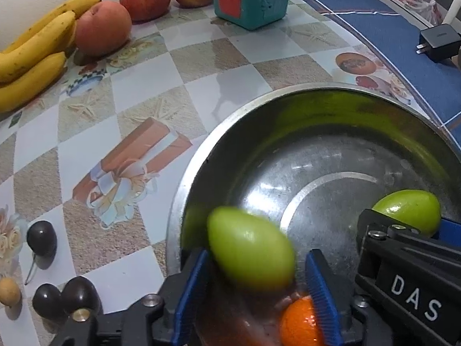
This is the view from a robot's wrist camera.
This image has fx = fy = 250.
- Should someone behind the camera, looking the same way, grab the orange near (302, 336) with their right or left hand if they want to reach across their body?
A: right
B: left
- B
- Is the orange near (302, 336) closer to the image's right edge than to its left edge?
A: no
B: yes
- B
